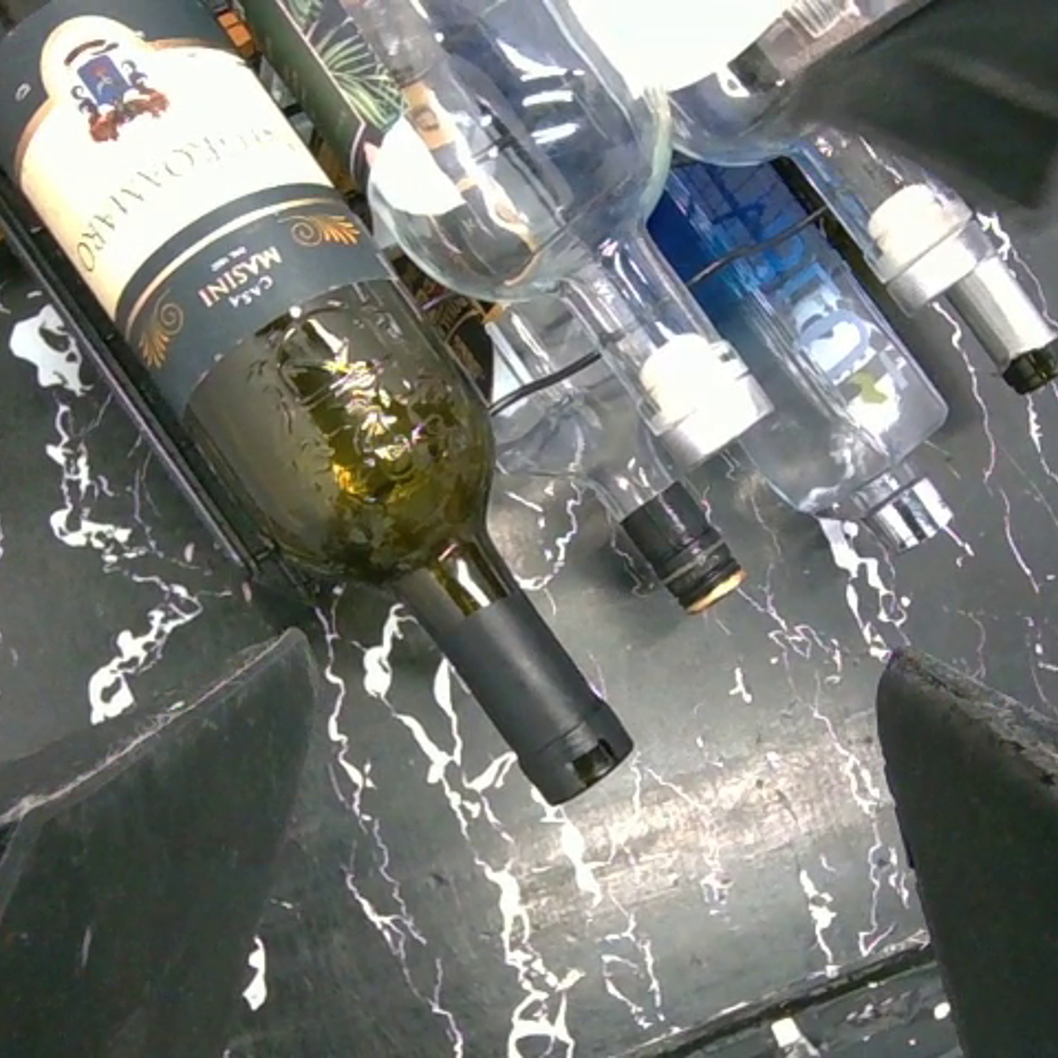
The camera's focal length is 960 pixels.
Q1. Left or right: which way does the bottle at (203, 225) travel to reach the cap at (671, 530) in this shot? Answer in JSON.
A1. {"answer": "right"}

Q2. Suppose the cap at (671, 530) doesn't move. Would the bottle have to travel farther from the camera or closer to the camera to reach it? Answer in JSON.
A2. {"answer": "farther"}

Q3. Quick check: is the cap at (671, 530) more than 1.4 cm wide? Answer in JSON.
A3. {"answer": true}

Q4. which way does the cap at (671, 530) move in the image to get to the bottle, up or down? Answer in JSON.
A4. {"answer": "up"}

